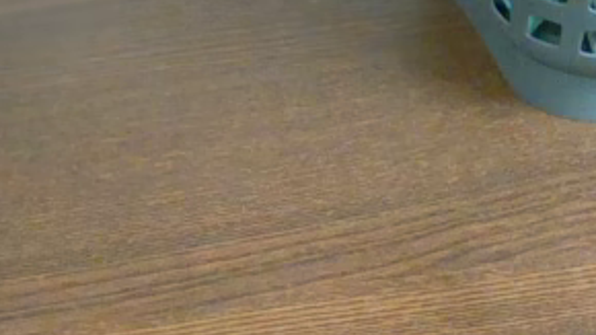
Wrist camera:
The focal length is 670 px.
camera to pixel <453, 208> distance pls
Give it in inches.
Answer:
About 11.9 in.
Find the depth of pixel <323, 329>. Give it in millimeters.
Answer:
Maybe 263 mm.
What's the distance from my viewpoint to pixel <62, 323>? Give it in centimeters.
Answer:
Roughly 27.2 cm.
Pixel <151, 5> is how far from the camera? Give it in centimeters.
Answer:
It's about 45.4 cm away.
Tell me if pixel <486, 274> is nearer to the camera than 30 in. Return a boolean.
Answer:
true
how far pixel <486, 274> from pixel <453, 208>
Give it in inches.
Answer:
The distance is about 1.4 in.
